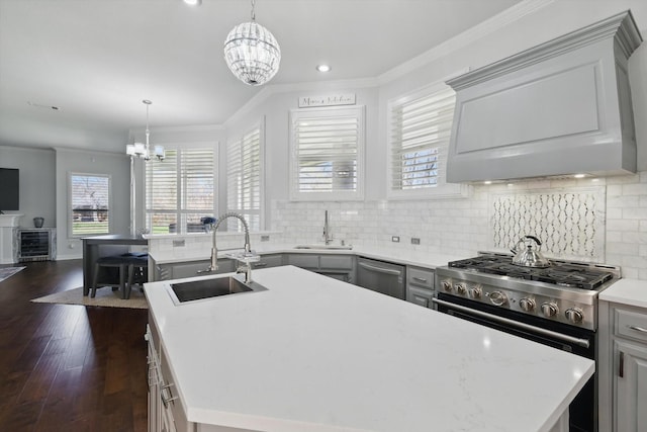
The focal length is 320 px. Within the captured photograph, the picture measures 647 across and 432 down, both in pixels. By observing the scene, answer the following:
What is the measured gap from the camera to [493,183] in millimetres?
2619

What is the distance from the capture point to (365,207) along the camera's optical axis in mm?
3777

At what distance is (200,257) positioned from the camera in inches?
113

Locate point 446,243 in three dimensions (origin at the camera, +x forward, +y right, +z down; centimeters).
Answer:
(302, 116, 26)

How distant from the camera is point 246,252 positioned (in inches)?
66.6

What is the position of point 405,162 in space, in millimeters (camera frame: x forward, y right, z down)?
(3395, 871, -566)

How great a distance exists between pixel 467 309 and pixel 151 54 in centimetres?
372

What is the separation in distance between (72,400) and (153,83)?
11.5 ft

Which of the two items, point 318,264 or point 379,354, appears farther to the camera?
point 318,264

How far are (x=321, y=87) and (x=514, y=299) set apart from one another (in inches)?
121

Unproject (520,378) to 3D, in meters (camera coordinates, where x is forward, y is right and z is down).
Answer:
(0.76, 0.47, 0.39)

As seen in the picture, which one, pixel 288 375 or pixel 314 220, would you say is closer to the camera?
pixel 288 375

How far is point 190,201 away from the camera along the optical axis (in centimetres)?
605

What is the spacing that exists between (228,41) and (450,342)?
1.68 m

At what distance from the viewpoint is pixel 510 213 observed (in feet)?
8.39

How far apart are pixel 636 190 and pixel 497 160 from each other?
775 millimetres

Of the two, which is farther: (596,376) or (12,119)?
(12,119)

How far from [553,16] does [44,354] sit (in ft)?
16.2

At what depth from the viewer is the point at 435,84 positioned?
308cm

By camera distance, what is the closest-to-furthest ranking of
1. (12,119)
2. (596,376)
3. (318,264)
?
(596,376) < (318,264) < (12,119)

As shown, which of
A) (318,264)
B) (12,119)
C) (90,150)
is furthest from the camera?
(90,150)

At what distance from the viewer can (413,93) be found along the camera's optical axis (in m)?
3.29

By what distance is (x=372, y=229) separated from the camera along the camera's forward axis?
12.3 ft
